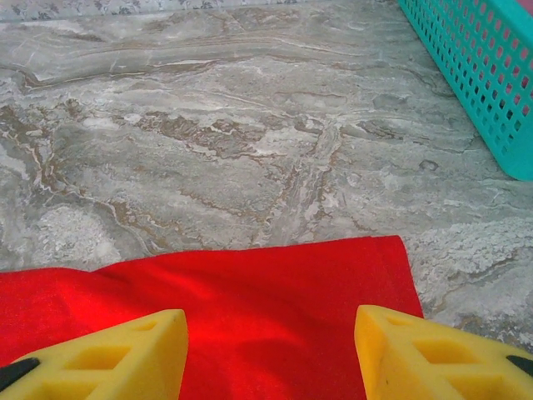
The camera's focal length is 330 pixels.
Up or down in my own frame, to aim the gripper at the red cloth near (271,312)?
down

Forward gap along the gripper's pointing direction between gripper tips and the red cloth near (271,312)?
8.2 centimeters

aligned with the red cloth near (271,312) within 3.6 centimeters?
no

